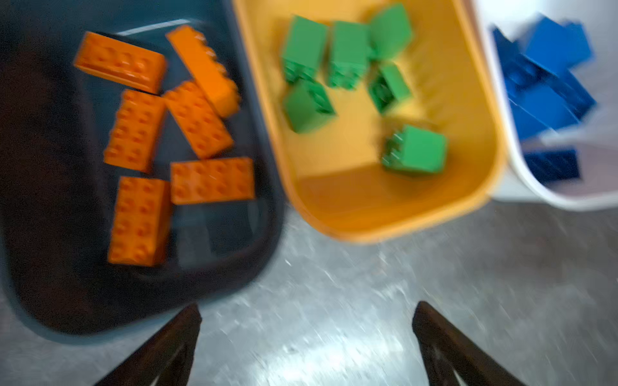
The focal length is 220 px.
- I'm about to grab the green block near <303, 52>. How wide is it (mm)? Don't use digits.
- thirty-three millimetres
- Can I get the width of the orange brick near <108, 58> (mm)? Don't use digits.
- thirty-four millimetres
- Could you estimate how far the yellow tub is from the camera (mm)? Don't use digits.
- two hundred five millimetres
